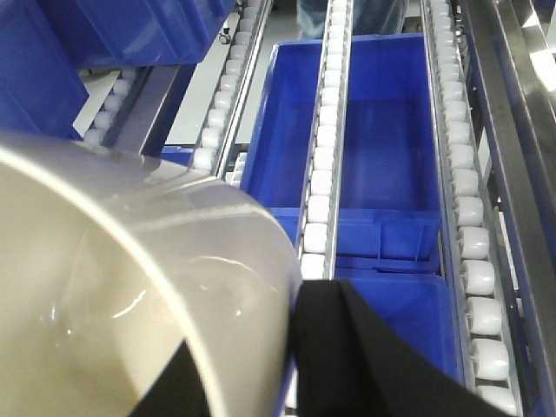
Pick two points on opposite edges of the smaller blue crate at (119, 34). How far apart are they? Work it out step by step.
Actual span: about 21.0 cm
Opposite edges: (57, 34), (216, 34)
Span in pixels = 216 - 57 = 159 px
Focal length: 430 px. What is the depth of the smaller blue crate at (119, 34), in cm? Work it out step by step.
Distance from the camera = focal length * actual span / span in pixels = 430 * 21.0 / 159 = 56.8 cm
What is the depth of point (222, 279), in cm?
8.0
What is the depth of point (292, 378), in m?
0.102
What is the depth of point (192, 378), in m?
0.074
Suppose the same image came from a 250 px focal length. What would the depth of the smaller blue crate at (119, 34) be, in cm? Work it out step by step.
Distance from the camera = focal length * actual span / span in pixels = 250 * 21.0 / 159 = 33.0 cm
